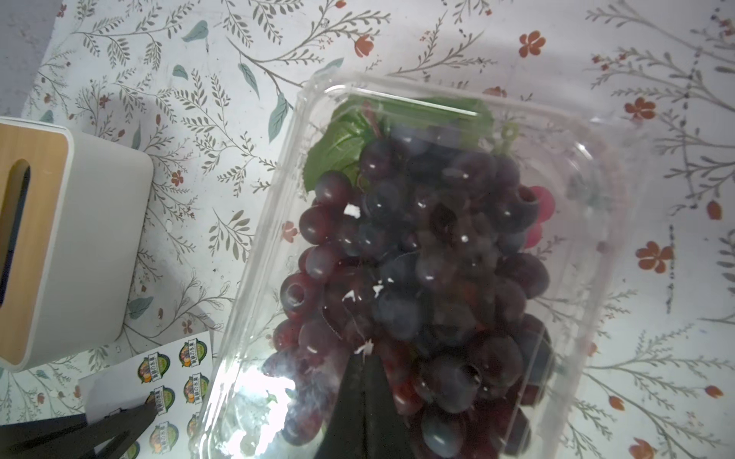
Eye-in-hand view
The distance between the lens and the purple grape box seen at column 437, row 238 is 11 cm.
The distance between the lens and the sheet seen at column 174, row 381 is 20 cm.
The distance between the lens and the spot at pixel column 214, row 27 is 25 cm.
